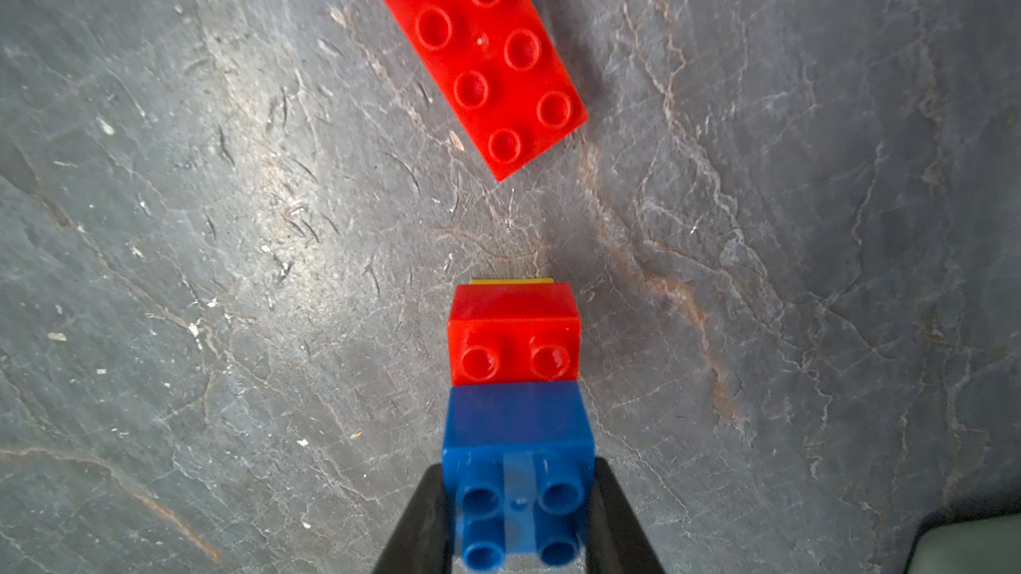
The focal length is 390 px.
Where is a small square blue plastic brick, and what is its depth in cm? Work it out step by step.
Pixel: (518, 444)
Edges: (444, 480), (593, 472)
Size in the image = √((593 - 444)² + (480 - 472)²) = 149 px
Real size ≈ 3.1 cm
Distance from the camera = focal length · real size / size in the image = 390 · 3.1 / 149 = 8.1 cm
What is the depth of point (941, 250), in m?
0.150
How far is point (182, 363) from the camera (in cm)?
16.3
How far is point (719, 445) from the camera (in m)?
0.185
